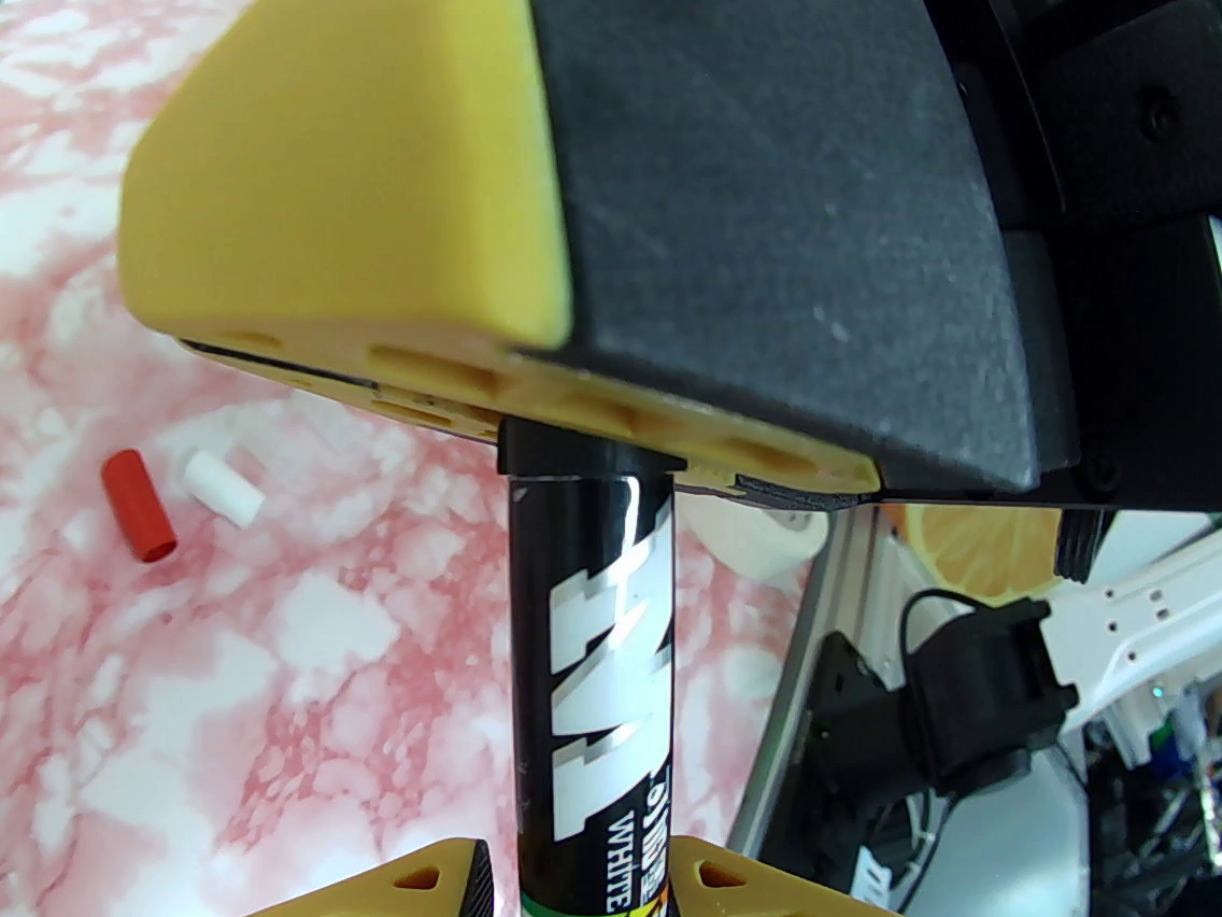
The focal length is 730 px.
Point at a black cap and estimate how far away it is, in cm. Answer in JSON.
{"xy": [585, 456], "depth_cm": 5.5}
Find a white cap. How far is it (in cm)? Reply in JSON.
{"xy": [222, 487], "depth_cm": 23.7}
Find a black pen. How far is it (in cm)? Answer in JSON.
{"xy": [585, 654], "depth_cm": 5.8}
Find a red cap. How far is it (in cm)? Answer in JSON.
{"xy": [138, 492], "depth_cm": 21.4}
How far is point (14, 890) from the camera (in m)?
0.13
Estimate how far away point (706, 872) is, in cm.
7.8
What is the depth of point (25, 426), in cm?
20.5
